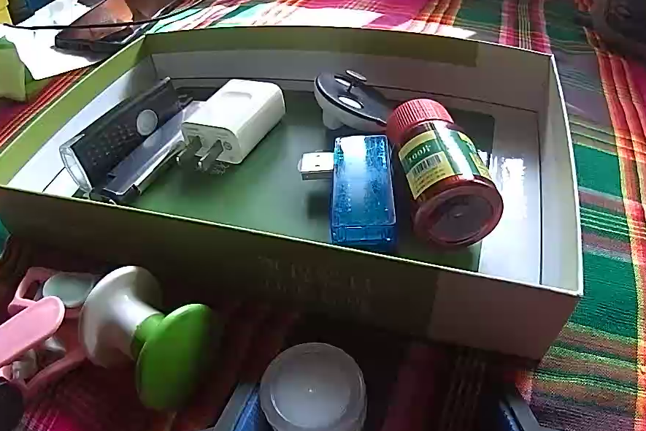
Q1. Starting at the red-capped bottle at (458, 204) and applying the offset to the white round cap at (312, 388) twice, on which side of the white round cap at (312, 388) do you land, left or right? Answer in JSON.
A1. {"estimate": "left"}

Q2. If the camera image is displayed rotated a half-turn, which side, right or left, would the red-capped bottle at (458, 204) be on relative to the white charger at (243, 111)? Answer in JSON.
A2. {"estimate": "left"}

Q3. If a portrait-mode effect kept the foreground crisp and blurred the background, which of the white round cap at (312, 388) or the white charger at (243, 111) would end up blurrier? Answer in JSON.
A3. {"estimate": "the white charger"}

